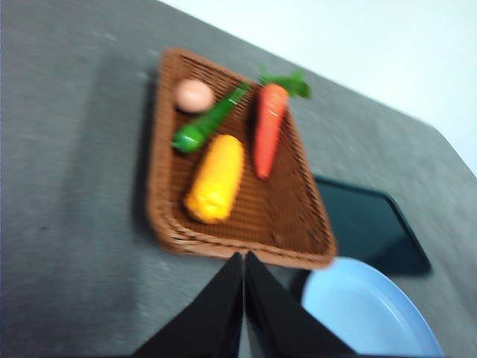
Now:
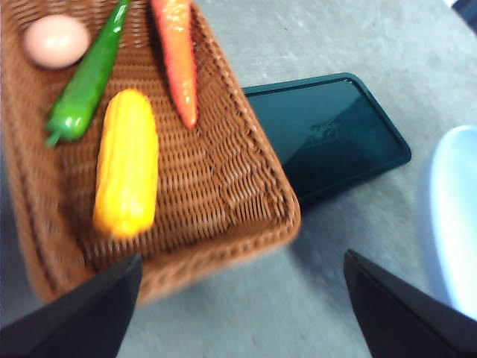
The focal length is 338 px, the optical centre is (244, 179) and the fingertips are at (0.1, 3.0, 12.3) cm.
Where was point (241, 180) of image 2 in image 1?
[291, 221]
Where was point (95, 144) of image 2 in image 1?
[193, 163]
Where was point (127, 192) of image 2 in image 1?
[217, 187]
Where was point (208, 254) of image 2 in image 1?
[261, 247]
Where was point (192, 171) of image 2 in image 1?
[253, 207]
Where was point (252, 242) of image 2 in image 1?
[295, 255]
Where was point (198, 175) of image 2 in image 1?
[256, 211]
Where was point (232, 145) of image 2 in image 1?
[291, 197]
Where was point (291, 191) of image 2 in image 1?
[332, 236]
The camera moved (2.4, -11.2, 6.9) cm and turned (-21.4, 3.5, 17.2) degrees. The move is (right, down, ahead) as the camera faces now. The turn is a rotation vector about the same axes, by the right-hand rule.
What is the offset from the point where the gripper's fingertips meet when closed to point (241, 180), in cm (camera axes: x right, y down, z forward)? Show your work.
In image 1: (291, 221)
Lens distortion: small
Corrected for the turn = (291, 221) rotated by (21.4, -3.5, -17.2) degrees = (262, 81)
Shift in y = 81 - 180 = -99 px
Pixels from centre = 81 - 179 = -98 px
Depth = (focal length * move down - pixels from centre * move ahead) / shift = (338 * (-11.2) - (-98) * 6.9) / (-99) = (-3785.6 - (-676.2)) / (-99) = -3109.4 / (-99) = 31.4 cm
Right of the camera = (x - centre x) * depth / focal length = (241 - 244) * 31.4 / 338 = -0.3 cm
Down from the camera = (y - centre y) * depth / focal length = (180 - 179) * 31.4 / 338 = 0.1 cm
From the fingertips = (right, down, depth) - fingertips = (-0.3, 0.1, 31.4) - (0.1, 3.0, 12.3) = (-0.4, -2.9, 19.1) cm
If I closed now, would that point be between the fingertips? no
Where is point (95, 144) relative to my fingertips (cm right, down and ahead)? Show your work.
In image 1: (193, 163)
Lens distortion: small
Corrected for the turn = (193, 163) rotated by (21.4, -3.5, -17.2) degrees = (144, 50)
Shift in y = 50 - 144 = -94 px
Pixels from centre = 50 - 179 = -129 px
Depth = (focal length * move down - pixels from centre * move ahead) / shift = (338 * (-11.2) - (-129) * 6.9) / (-94) = (-3785.6 - (-890.1)) / (-94) = -2895.5 / (-94) = 30.8 cm
Right of the camera = (x - centre x) * depth / focal length = (95 - 244) * 30.8 / 338 = -13.6 cm
Down from the camera = (y - centre y) * depth / focal length = (144 - 179) * 30.8 / 338 = -3.2 cm
From the fingertips = (right, down, depth) - fingertips = (-13.6, -3.2, 30.8) - (0.1, 3.0, 12.3) = (-13.7, -6.2, 18.5) cm
If I closed now, would that point be between the fingertips? no
